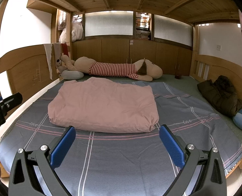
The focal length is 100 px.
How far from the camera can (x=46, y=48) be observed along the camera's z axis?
0.696 metres

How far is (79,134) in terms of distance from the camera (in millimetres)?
401

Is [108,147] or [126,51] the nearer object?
[108,147]

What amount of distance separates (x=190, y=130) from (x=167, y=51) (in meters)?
1.245

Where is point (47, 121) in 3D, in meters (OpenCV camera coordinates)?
(-0.405, 0.129, 0.438)

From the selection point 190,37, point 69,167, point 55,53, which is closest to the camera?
point 69,167

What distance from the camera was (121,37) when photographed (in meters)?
1.239

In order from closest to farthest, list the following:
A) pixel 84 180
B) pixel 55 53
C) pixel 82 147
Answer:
pixel 84 180 < pixel 82 147 < pixel 55 53

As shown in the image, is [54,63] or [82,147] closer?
[82,147]

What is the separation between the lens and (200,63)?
110.2 centimetres

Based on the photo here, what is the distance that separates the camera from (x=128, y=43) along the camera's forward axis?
4.010 feet

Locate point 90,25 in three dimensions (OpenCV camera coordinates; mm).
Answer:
(-438, -1062, 1137)

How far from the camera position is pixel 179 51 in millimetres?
1239

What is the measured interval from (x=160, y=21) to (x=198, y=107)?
1.284 meters

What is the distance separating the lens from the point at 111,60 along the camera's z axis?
132.6 centimetres

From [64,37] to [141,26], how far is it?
3.928ft

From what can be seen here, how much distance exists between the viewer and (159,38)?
47.30 inches

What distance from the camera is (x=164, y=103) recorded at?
25.12 inches

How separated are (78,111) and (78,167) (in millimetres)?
229

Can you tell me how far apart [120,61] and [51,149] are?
1393mm

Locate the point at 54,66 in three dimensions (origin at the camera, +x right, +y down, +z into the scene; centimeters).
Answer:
(-72.9, -35.3, 88.5)

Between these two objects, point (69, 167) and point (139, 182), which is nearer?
point (139, 182)

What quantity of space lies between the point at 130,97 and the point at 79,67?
2.770 ft
